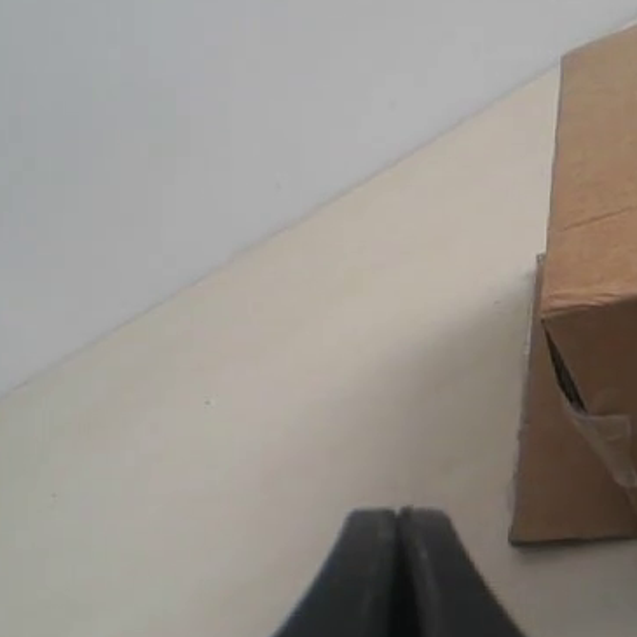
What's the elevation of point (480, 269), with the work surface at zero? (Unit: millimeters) It's 0 millimetres up.
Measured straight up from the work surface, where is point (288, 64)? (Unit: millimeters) Its height is 109 millimetres.
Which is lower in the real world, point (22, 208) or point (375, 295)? Point (375, 295) is lower.
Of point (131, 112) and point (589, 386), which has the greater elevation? Point (131, 112) is higher.
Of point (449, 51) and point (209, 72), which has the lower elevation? Point (449, 51) is lower.
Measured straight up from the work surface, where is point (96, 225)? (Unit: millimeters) Its height is 84 millimetres.
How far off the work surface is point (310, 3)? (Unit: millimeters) Its height is 137 millimetres.
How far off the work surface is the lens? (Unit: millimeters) It's 259 millimetres up.
